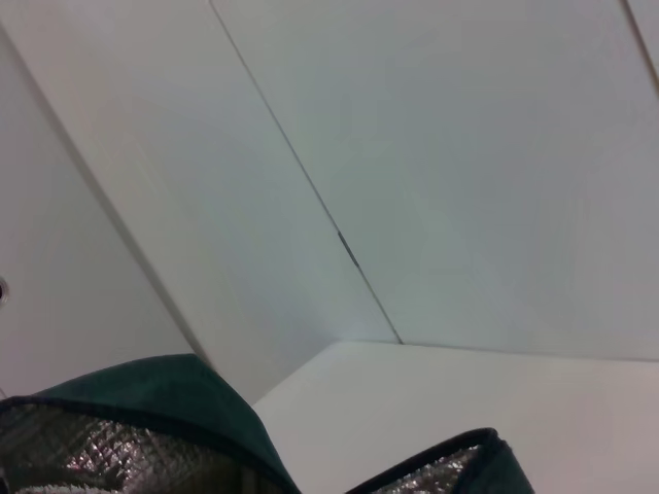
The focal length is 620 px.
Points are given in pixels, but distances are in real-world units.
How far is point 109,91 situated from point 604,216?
2.523 ft

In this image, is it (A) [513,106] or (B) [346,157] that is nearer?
(A) [513,106]

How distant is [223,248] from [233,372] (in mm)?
411

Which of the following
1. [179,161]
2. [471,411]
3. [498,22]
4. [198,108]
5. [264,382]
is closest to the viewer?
[498,22]

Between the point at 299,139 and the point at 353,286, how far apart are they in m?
0.19

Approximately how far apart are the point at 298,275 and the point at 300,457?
266mm

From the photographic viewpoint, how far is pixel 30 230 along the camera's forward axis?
129.2 cm

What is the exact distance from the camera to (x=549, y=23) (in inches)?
15.27

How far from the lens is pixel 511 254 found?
1.697ft

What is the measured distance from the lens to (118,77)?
0.89 metres

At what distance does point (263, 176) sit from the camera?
74.3 centimetres

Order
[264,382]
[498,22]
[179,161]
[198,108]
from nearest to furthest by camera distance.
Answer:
[498,22]
[198,108]
[179,161]
[264,382]

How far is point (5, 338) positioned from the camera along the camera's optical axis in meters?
1.28

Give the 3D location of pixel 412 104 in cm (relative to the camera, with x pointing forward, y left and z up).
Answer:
(50.6, -6.2, 11.8)

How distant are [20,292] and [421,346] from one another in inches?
37.31

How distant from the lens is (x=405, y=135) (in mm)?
531

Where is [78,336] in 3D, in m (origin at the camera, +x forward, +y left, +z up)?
(1.332, 0.546, -0.184)

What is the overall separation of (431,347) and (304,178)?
0.763 feet

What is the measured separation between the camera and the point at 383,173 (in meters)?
0.58

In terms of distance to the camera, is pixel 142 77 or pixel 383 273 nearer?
pixel 383 273

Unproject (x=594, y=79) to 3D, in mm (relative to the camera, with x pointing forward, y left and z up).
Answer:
(386, -158, 104)

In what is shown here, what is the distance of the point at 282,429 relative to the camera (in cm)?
68.4

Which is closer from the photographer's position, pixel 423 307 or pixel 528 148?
pixel 528 148
